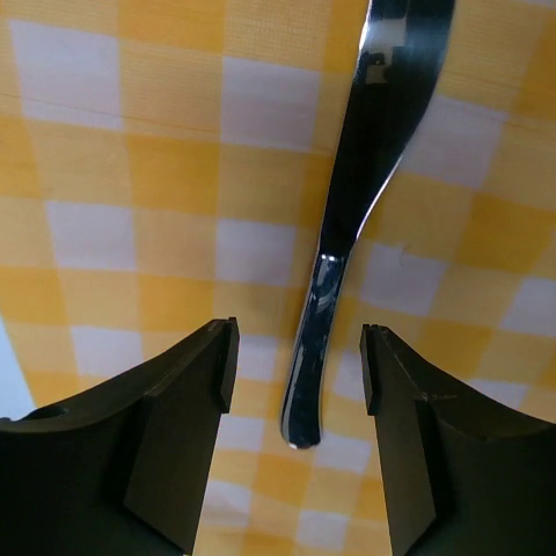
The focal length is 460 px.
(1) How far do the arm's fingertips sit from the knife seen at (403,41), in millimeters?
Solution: It measures 90 mm.
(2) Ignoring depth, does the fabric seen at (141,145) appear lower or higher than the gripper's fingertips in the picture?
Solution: The fabric seen at (141,145) is higher in the picture.
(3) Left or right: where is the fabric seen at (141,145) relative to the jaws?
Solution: Left.
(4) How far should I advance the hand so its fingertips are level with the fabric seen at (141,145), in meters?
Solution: Looks like 0.030 m.
